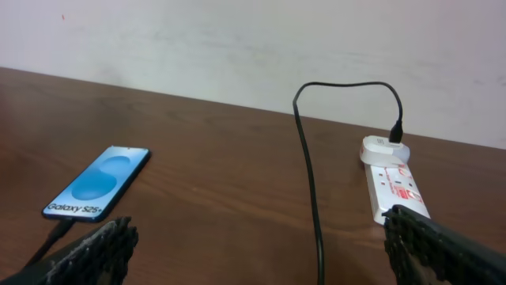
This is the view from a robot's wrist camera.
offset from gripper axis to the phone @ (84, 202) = left 21.0 cm, down 13.2 cm
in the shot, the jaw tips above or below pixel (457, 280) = above
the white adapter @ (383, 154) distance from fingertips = 36.7 cm
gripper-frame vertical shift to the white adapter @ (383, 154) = down 11.3 cm
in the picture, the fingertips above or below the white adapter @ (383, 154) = below
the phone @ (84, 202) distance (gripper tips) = 31.1 cm
